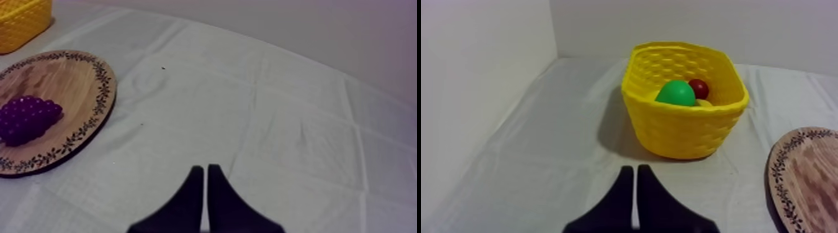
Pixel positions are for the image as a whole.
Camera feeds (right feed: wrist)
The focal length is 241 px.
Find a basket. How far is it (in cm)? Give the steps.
Location: (685, 124)
Edge pixels: (621, 88), (741, 114)
Span in pixels = √((741 − 621)² + (114 − 88)²) = 123 px
Physical span ≈ 18.2 cm
Depth = focal length × physical span / span in pixels = 241 × 18.2 / 123 = 35.7 cm
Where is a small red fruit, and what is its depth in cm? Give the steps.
Location: (698, 87)
Edge pixels: (695, 79), (705, 99)
Span in pixels = √((705 − 695)² + (99 − 79)²) = 22 px
Physical span ≈ 4.6 cm
Depth = focal length × physical span / span in pixels = 241 × 4.6 / 22 = 50.4 cm
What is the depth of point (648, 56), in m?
0.48
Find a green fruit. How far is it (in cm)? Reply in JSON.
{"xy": [675, 93], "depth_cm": 40.9}
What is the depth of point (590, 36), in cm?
70.9
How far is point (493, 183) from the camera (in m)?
0.36
